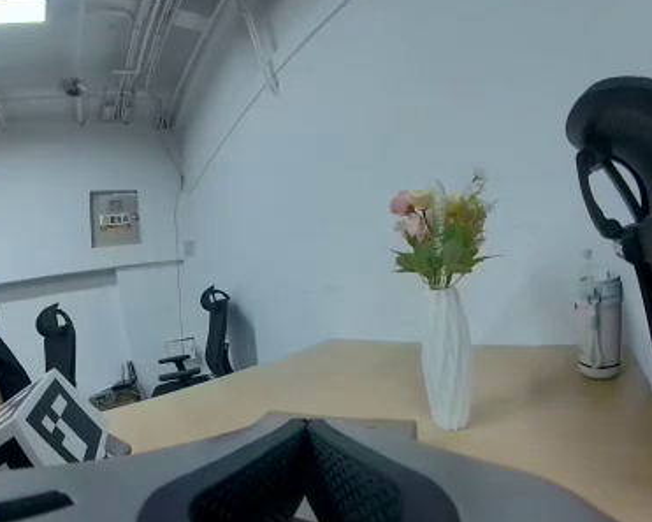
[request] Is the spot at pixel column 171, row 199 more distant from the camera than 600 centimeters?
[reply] no
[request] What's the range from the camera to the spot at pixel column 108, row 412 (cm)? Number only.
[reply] 52.0
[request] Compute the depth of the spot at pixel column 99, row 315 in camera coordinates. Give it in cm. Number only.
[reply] 190.5
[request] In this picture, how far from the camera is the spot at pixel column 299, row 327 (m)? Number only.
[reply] 1.311
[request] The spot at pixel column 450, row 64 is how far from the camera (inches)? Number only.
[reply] 26.7
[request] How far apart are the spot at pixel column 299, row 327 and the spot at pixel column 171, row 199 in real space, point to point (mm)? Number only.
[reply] 2151
